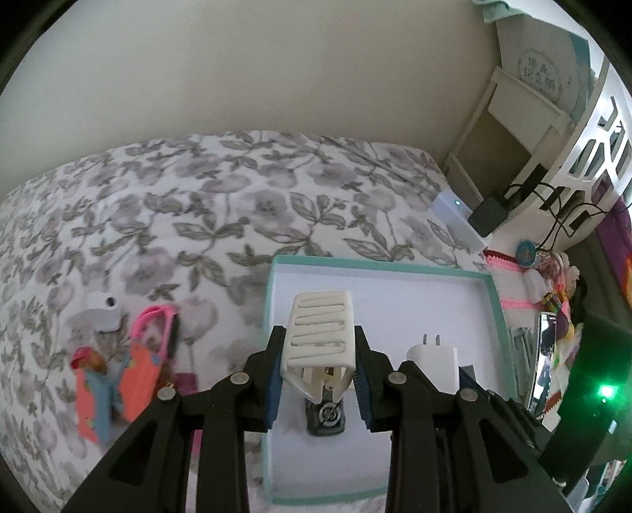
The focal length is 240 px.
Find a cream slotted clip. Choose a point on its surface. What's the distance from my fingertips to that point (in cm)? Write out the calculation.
Where the fingertips would meet: pixel (314, 334), depth ≈ 13.1 cm
Cream slotted clip: pixel (319, 344), depth ≈ 10.4 cm
Ahead = object depth − fingertip depth = 10.4 − 13.1 = -2.7 cm
Right of the fingertips ≈ 0.2 cm
Down from the fingertips ≈ -0.2 cm
Straight-line distance = √(ahead² + right² + down²) = √((-2.7)² + 0.2² + (-0.2)²) = 2.7 cm
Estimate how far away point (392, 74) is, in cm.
34.2
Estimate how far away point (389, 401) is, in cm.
7.4
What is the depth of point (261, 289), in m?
0.250
